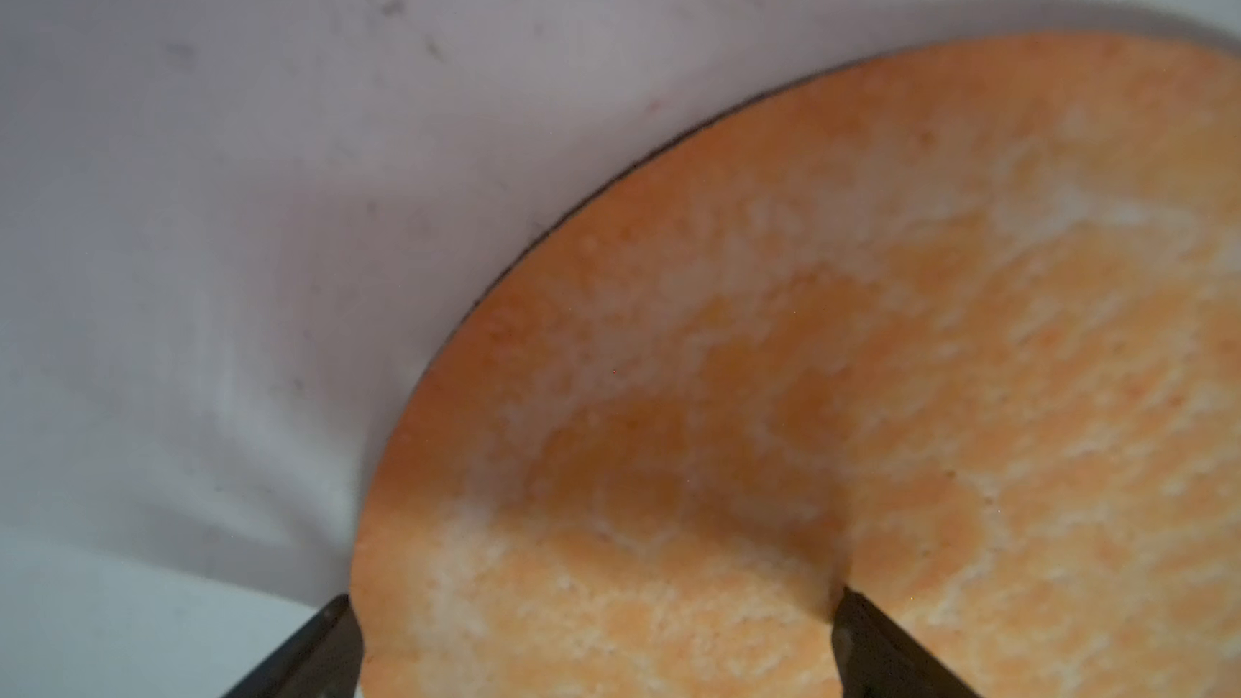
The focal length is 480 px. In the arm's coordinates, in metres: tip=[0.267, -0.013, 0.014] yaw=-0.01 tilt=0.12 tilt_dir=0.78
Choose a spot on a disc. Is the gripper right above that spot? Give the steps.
Disc: at (949, 377)
Where the gripper would land: (592, 626)
Gap right in the image ~ 0.060 m
Gap up in the image ~ 0.050 m
Image right, in the arm's axes = (cos(yaw), sin(yaw)) = (cos(-0.01), sin(-0.01)) = (1.000, -0.010)
Image up, in the arm's axes = (-sin(yaw), cos(yaw)) = (0.010, 1.000)
Move = gap right * image right + gap up * image up = 0.060 * (1.000, -0.010) + 0.050 * (0.010, 1.000) = (0.060, 0.049) m
New position = tip + move = (0.267, -0.013) + (0.060, 0.049) = (0.327, 0.036) m
Distance to move = sqrt(0.060**2 + 0.049**2) = 0.077 m
Lined up (within 0.02 m)? 0.077 >= 0.02, so no
